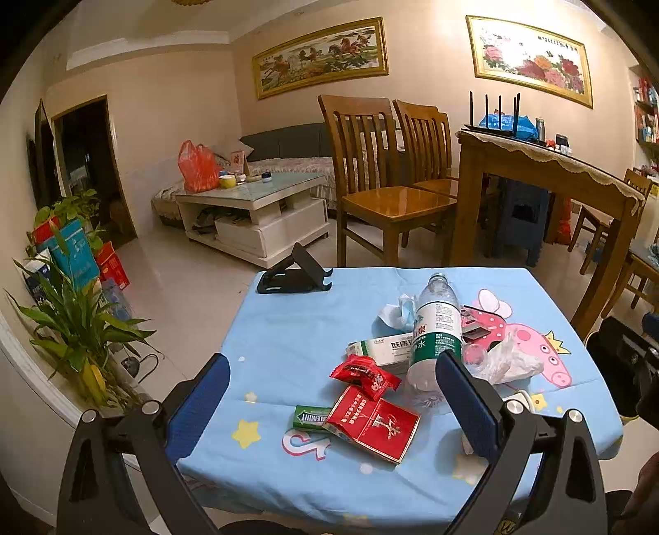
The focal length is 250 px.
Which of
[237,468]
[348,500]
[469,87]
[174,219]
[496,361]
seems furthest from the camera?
[174,219]

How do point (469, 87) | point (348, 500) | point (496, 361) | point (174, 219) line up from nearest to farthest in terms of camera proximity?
point (348, 500), point (496, 361), point (469, 87), point (174, 219)

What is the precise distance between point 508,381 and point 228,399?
0.360 metres

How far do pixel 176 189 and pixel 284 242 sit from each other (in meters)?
1.619

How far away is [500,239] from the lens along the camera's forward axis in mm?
1310

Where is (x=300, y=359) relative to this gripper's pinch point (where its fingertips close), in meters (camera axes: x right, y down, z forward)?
(-0.043, 0.072, 0.214)

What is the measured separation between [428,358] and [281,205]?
55.68 inches

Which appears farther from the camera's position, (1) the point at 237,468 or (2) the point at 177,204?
(2) the point at 177,204

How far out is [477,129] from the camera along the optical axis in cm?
72.4

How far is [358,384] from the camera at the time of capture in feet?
0.877

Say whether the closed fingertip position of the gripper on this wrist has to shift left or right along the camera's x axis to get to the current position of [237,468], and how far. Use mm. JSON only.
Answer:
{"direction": "left", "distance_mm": 105}

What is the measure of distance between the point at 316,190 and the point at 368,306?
1.502m

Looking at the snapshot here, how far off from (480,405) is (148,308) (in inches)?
65.25

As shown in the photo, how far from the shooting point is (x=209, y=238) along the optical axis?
1679mm

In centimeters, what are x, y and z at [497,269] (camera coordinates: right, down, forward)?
(37.4, -3.2, 47.8)

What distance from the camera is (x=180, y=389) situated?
0.245ft

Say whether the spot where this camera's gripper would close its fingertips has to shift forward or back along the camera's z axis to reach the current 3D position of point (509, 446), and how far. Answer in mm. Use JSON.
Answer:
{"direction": "back", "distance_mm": 85}

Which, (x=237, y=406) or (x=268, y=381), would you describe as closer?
(x=237, y=406)

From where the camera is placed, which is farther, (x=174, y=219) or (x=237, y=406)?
(x=174, y=219)

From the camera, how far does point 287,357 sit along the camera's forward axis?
34.8 centimetres

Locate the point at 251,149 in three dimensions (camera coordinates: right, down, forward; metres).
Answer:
(-1.057, -1.794, 2.901)

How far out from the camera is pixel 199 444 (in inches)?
9.20

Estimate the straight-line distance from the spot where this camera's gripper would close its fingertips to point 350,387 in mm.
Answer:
158

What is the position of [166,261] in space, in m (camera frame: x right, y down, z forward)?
(-1.335, -0.184, 1.729)

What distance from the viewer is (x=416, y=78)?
168.1 cm

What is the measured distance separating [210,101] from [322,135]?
1.823m

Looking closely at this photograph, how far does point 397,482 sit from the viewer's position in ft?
0.635
